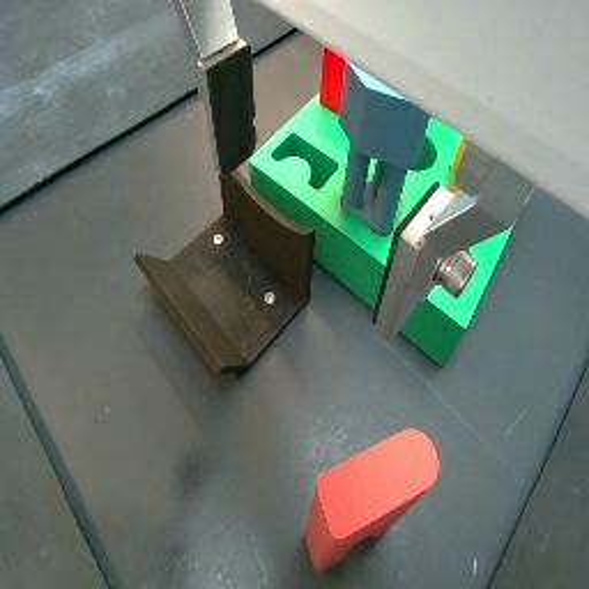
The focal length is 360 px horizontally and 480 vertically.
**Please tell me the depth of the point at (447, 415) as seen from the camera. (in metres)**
0.297 m

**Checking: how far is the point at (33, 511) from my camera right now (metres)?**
0.235 m

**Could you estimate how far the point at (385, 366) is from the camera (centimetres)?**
31.5 cm

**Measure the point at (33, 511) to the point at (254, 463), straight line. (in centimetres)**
14.9 cm

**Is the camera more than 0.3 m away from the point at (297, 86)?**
yes

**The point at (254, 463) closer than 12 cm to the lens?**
no

